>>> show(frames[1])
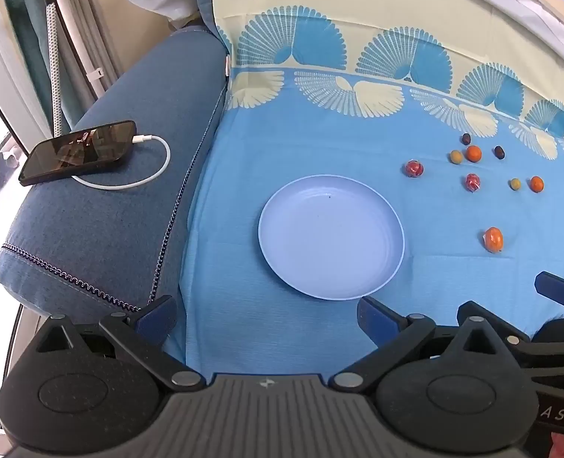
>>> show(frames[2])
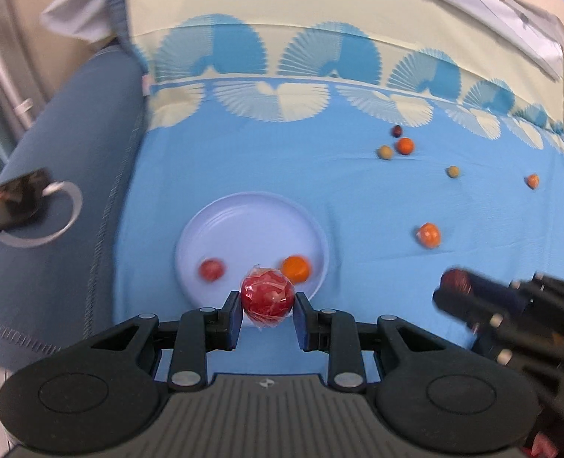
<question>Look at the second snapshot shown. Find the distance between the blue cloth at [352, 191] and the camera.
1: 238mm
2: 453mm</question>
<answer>2</answer>
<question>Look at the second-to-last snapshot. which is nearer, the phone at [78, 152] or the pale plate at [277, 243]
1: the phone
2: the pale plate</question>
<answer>1</answer>
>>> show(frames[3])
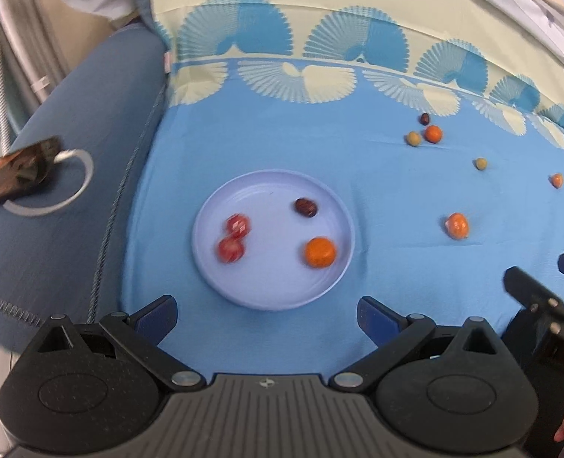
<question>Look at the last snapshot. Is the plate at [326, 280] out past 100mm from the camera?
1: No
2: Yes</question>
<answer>2</answer>
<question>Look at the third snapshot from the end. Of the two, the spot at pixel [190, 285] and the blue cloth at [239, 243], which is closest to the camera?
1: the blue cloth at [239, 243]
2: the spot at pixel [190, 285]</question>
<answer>2</answer>
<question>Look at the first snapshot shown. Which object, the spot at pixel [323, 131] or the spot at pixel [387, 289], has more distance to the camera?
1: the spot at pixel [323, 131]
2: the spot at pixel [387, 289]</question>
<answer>1</answer>
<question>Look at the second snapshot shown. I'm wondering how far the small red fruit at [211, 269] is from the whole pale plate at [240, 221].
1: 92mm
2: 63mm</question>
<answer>1</answer>
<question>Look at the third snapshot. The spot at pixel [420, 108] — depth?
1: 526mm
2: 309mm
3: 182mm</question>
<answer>1</answer>
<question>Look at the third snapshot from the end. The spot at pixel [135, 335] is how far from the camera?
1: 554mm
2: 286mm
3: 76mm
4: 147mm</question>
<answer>3</answer>
